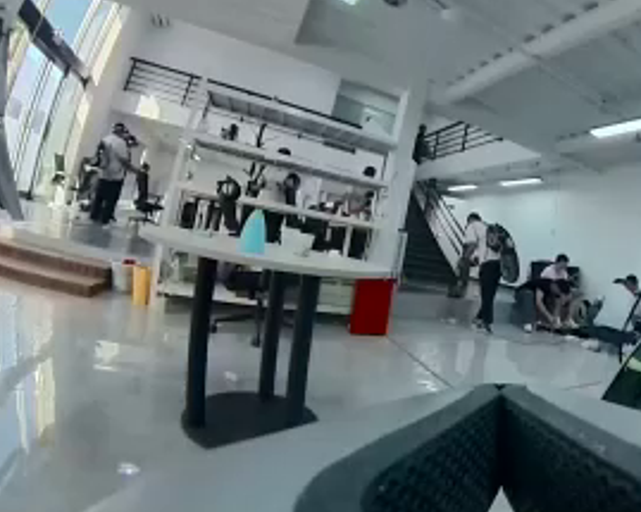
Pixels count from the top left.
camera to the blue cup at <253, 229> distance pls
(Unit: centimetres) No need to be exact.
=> The blue cup at <253, 229> is at a depth of 127 centimetres.
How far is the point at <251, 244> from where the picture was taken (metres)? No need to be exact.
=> The point at <251, 244> lies at roughly 1.26 metres from the camera.
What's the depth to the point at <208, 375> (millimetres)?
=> The camera sees the point at <208, 375> at a depth of 2110 millimetres.
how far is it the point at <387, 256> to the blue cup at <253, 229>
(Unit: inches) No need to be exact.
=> From the point at <387, 256> to the blue cup at <253, 229> it is 110 inches.
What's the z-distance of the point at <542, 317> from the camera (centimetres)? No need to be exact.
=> The point at <542, 317> appears at a camera distance of 428 centimetres.
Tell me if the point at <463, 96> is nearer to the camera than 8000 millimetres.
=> Yes.
